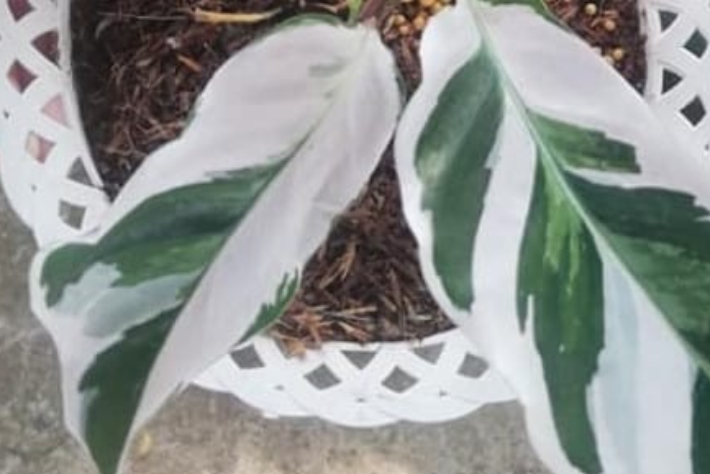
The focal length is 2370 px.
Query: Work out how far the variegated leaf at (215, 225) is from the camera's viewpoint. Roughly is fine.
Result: I'd say 93 centimeters.
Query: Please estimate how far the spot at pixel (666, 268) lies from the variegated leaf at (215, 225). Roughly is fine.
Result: Best guess: 18 centimeters.
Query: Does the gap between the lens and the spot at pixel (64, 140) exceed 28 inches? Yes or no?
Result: yes
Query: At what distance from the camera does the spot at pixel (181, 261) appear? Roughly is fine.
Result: I'd estimate 92 centimeters.
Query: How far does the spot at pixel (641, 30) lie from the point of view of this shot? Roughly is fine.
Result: 112 centimeters, roughly.
